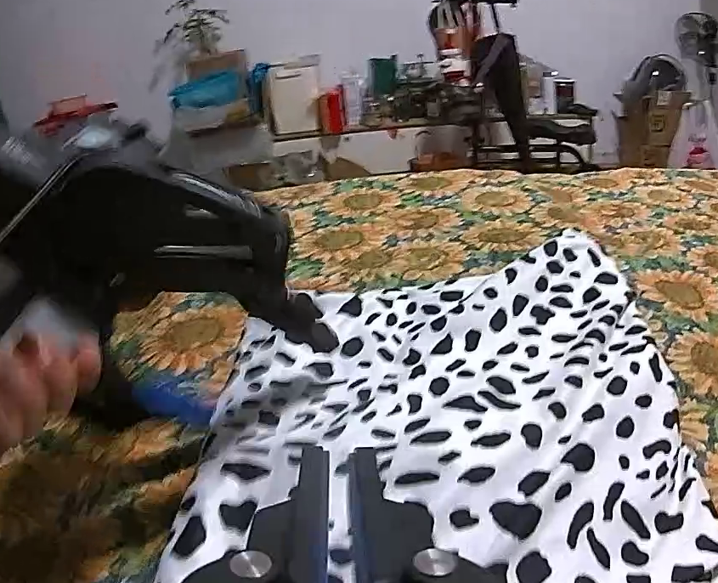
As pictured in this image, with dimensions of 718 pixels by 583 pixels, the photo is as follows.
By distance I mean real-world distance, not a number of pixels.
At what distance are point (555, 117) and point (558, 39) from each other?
0.57 meters

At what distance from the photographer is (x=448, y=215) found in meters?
0.51

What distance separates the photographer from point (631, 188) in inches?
22.70

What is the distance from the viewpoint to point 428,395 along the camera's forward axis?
0.26 m

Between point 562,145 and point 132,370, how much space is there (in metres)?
2.29

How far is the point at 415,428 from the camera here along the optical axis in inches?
9.18

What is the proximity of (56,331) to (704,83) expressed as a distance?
11.889 ft

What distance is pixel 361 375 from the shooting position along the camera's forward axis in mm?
291

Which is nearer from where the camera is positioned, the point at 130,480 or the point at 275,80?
the point at 130,480

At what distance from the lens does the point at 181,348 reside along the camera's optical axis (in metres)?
0.36

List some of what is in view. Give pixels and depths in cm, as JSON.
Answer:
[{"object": "spotted garment", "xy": [493, 401], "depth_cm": 24.2}]

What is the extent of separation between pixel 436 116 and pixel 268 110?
740mm

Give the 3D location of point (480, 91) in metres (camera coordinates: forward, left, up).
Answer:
(1.935, -0.490, 0.798)

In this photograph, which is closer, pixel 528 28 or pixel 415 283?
pixel 415 283

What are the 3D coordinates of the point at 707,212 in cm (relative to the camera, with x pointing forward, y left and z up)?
(50.7, -40.9, 9.8)

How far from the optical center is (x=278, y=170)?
7.365ft

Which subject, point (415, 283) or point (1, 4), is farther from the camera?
point (1, 4)

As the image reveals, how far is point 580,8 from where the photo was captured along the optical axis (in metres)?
2.36
